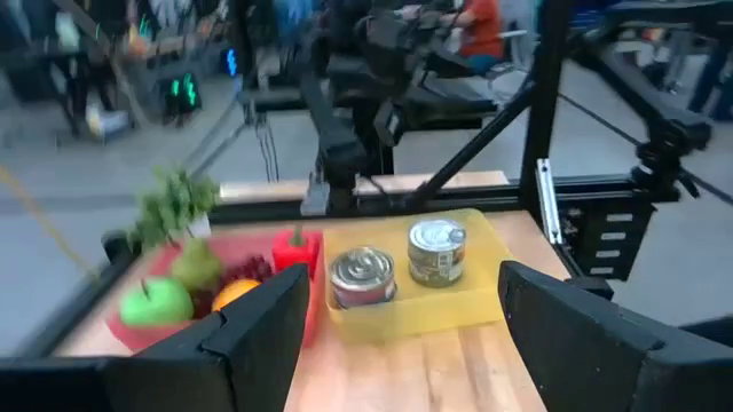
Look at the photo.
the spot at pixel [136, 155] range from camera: 357.1 cm.
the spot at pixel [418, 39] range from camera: 47.1 cm.
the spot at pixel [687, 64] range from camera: 362.9 cm.
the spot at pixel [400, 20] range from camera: 45.0 cm.
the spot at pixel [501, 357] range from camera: 43.8 cm.
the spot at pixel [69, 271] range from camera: 204.7 cm.
